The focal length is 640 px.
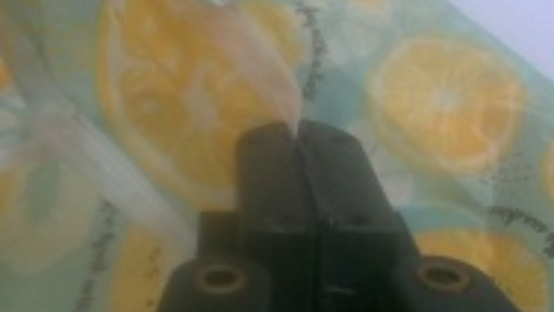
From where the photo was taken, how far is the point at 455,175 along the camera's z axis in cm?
20.2

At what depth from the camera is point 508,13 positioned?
272 millimetres

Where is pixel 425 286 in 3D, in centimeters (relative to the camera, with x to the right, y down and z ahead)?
(1.6, 1.4, 7.1)

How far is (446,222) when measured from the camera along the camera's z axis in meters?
0.196

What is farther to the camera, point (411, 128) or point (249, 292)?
point (411, 128)

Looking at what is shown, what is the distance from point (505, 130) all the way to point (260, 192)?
13.8cm

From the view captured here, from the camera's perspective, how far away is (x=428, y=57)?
227mm

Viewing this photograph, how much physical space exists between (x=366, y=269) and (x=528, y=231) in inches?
4.90

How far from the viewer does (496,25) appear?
267 mm

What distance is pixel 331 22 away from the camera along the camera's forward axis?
0.239 meters

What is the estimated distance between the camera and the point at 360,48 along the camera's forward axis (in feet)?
0.761

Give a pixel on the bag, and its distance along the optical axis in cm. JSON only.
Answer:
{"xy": [496, 110], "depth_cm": 21.0}

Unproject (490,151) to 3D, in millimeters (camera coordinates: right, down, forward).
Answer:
(66, -2, 203)

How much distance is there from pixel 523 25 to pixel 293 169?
0.669ft

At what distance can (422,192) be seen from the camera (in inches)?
7.94
